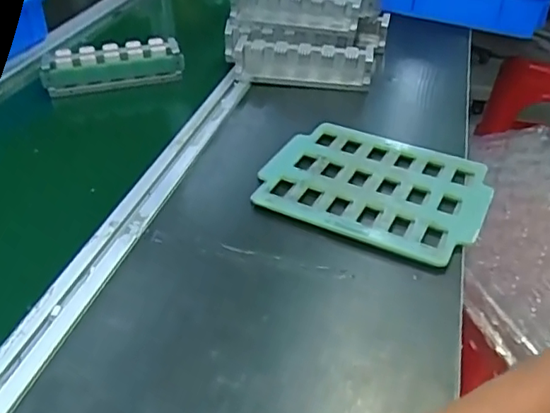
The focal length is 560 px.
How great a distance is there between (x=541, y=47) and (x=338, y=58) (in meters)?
0.89

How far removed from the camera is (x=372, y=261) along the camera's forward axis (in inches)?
19.81

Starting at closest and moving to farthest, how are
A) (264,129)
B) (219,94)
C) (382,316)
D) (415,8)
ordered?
(382,316) < (264,129) < (219,94) < (415,8)

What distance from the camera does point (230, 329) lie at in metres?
0.45

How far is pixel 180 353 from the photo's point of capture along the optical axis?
43.1cm

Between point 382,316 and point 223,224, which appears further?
point 223,224

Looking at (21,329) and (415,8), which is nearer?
(21,329)

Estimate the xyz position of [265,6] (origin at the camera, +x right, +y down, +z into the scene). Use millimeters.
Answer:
(-14, -302, 839)

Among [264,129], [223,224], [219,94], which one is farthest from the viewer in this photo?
[219,94]

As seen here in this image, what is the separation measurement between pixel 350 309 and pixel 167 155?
31.4 centimetres

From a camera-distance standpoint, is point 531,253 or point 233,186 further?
point 531,253

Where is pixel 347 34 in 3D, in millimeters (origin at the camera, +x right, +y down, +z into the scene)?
(107, -255, 824)

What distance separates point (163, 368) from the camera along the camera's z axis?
41.8 centimetres

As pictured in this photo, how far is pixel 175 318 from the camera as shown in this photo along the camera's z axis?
46.1 centimetres

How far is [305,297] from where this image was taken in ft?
1.54

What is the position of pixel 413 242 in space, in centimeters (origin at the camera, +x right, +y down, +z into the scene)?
(12.6, 3.2, 50.7)

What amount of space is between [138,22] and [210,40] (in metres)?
0.20

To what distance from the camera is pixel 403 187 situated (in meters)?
0.58

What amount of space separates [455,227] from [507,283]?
0.843 feet

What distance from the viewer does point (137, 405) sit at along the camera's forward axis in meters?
0.39

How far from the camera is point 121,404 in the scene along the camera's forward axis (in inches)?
15.44

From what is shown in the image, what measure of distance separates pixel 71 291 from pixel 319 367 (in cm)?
21.8

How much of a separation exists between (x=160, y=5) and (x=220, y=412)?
1.05 metres
